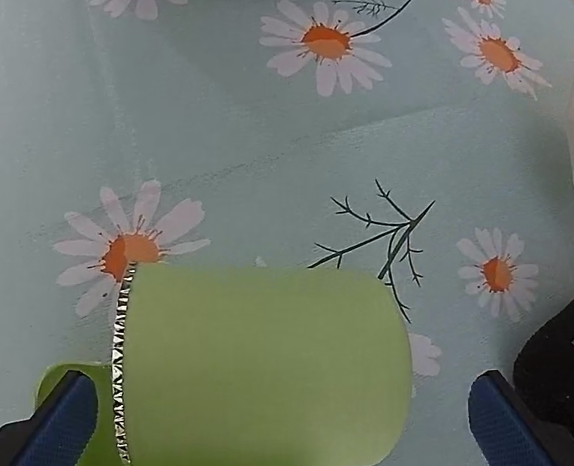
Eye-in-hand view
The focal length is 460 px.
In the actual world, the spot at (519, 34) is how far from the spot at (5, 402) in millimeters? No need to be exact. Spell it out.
three hundred twenty-two millimetres
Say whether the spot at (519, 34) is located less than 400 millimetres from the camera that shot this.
yes
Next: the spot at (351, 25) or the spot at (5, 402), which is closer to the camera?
the spot at (5, 402)
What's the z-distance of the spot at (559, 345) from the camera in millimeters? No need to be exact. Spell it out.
one hundred thirty-two millimetres
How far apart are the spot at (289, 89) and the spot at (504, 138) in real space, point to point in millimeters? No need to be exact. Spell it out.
one hundred seven millimetres
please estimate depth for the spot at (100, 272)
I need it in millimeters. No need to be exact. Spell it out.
one hundred forty-nine millimetres
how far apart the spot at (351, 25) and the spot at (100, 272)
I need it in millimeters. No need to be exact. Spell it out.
one hundred sixty-four millimetres
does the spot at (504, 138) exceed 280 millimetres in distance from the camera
no
